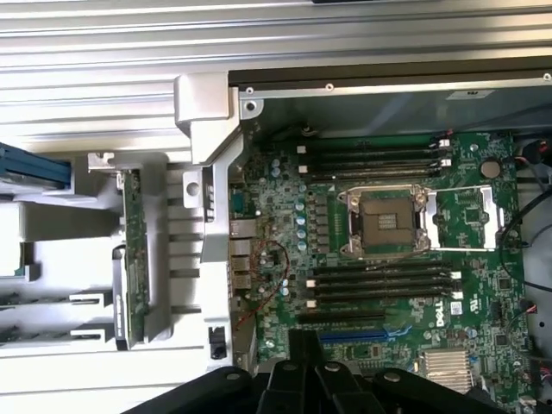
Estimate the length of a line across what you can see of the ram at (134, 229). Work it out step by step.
Real span ≈ 16.1 cm
Edge pixels: (132, 169), (139, 340)
Span in the image = √((139 − 132)² + (340 − 169)²) = 171 px
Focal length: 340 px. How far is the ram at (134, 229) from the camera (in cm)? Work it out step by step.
Depth = focal length × real span ÷ span in the image = 340 × 16.1 ÷ 171 = 32.0 cm
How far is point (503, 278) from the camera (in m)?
0.358
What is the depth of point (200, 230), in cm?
38.1
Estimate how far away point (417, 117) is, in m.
0.305
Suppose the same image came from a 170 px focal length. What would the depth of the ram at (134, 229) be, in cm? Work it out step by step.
Depth = focal length × real span ÷ span in the image = 170 × 16.1 ÷ 171 = 16.0 cm
